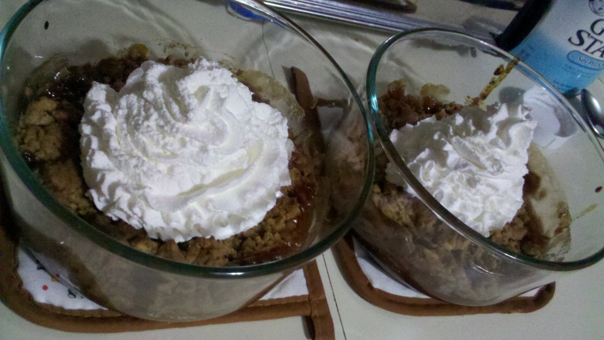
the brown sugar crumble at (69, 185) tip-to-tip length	12.3 cm
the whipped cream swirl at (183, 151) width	8.2 cm
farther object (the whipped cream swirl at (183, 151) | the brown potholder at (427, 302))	The brown potholder
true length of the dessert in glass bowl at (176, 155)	12.1 cm
